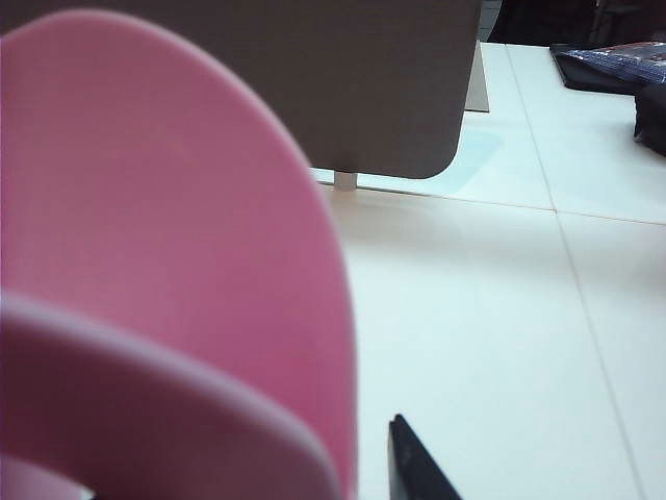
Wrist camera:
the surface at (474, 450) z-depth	245 millimeters.
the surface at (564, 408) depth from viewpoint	267 millimeters.
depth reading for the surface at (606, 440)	252 millimeters.
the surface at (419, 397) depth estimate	271 millimeters.
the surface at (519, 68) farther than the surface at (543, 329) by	550 millimeters.
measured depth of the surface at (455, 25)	364 millimeters.
